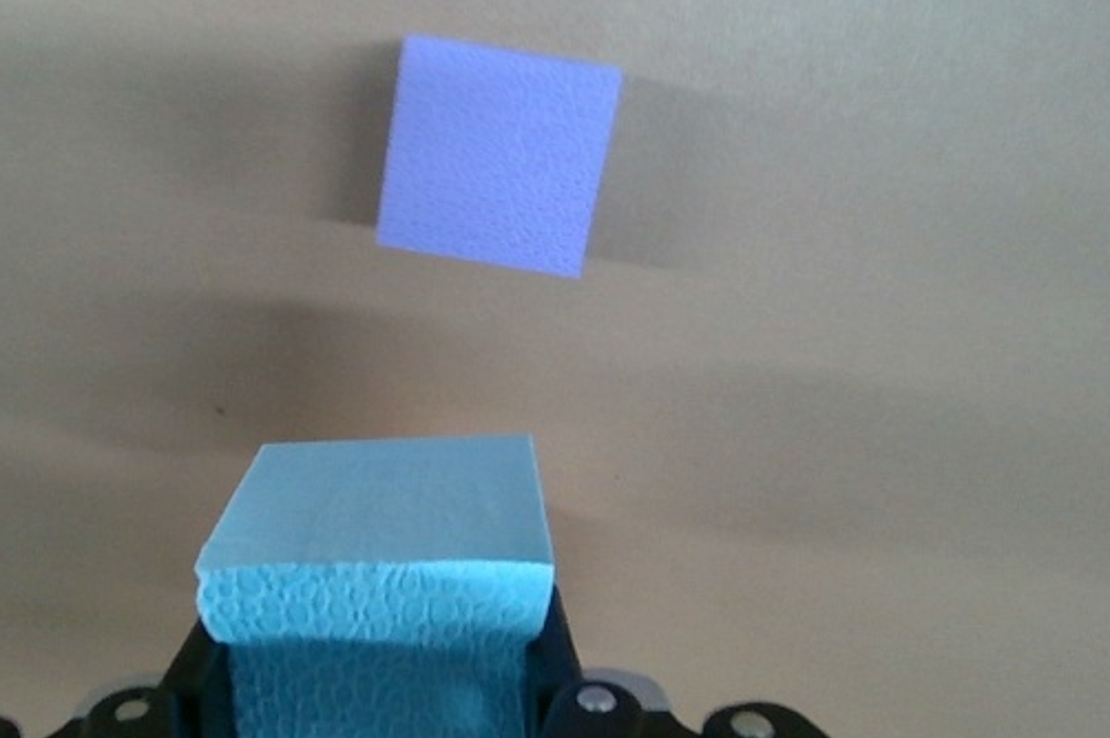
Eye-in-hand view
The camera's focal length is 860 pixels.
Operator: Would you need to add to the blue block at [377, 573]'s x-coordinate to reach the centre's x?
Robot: yes
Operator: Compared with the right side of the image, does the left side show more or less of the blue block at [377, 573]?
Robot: more
